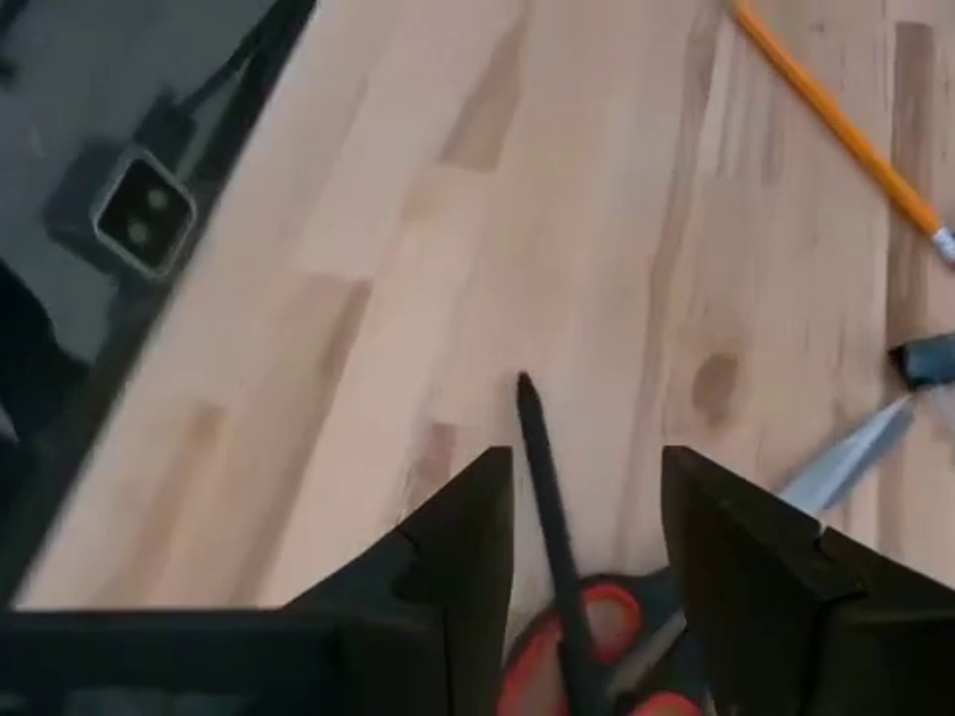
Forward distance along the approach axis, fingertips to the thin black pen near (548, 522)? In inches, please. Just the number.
4.2
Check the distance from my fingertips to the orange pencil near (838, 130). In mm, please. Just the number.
266
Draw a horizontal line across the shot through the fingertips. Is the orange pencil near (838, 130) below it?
no
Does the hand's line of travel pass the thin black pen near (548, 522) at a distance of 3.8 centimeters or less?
no
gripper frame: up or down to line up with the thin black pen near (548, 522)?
down
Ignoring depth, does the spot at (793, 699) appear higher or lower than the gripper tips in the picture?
lower
